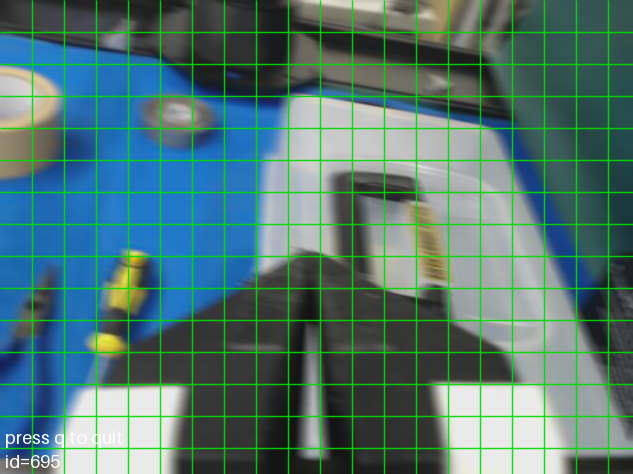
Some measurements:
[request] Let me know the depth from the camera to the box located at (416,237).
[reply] Looks like 419 millimeters.
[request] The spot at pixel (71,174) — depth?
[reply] 517 millimeters, roughly.
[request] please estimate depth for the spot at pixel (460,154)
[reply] The depth is 503 millimeters.
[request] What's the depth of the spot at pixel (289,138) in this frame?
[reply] Estimated at 452 millimeters.
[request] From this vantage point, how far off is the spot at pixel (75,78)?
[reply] Depth: 625 millimeters.
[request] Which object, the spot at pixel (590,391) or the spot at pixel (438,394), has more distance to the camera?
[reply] the spot at pixel (590,391)
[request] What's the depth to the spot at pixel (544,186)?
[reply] Around 624 millimeters.
